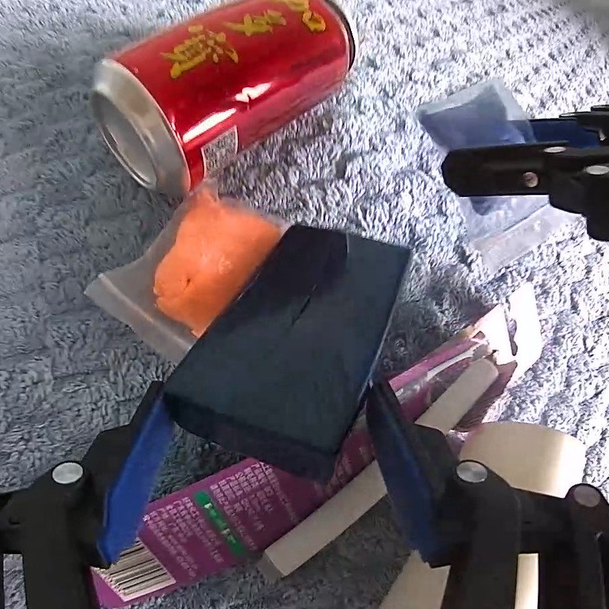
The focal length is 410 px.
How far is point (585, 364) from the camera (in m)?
0.180
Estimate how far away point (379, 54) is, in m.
0.225
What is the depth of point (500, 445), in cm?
11.8
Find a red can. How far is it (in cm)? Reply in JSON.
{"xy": [188, 96], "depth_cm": 12.2}
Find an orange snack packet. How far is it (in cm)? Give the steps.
Location: (222, 244)
Edge pixels: (167, 315), (243, 207)
Apparent size = sqrt((243 - 167)^2 + (315 - 207)^2) = 132 px
Physical size ≈ 4.9 cm
Depth = focal length * physical size / apparent size = 410 * 4.9 / 132 = 15.2 cm
